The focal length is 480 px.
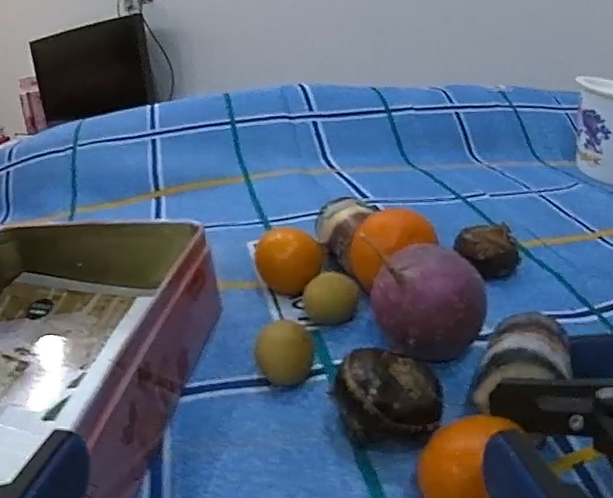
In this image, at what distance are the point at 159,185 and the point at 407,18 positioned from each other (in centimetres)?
120.0

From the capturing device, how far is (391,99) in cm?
47.5

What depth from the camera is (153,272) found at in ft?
0.83

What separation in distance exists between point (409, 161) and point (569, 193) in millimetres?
154

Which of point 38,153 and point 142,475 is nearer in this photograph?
point 142,475

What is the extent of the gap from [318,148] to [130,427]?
1.122 ft

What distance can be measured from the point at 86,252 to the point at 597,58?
138.1 centimetres

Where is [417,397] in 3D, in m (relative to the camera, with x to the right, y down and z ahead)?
(0.039, 0.051, 0.156)

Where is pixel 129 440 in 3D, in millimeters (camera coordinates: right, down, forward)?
(-61, 65, 146)

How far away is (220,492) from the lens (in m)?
0.15

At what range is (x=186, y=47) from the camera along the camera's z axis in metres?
1.69

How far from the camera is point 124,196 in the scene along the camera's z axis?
389 mm

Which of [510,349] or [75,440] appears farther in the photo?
[510,349]

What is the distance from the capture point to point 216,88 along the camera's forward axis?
171.8cm

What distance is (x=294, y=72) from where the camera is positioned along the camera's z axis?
1.56m

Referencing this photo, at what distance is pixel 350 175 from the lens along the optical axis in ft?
1.31

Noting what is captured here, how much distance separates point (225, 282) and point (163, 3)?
5.812 ft

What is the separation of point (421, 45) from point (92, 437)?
4.732ft

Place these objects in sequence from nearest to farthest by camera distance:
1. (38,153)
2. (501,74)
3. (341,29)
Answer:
(38,153) < (501,74) < (341,29)

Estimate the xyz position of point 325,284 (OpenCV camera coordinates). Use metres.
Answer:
(0.009, 0.017, 0.230)

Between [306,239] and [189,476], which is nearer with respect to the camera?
[189,476]

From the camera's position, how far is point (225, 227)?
12.99 inches

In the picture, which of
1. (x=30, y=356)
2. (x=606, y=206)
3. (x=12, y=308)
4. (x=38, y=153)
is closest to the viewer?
(x=30, y=356)
